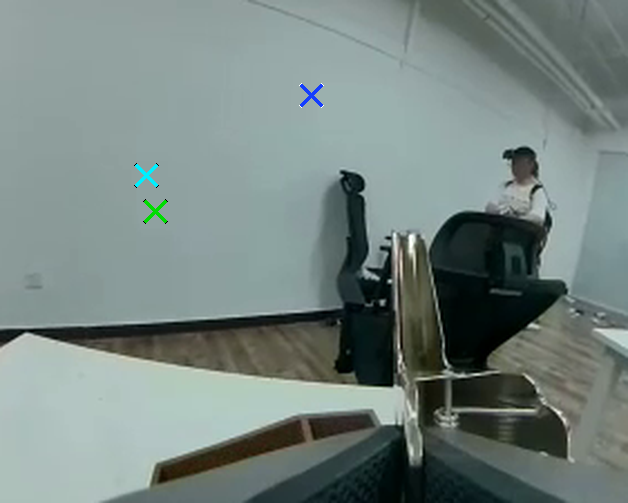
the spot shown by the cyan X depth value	8.65 metres
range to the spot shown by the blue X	9.88 metres
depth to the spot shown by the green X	8.93 metres
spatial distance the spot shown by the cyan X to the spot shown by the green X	0.93 metres
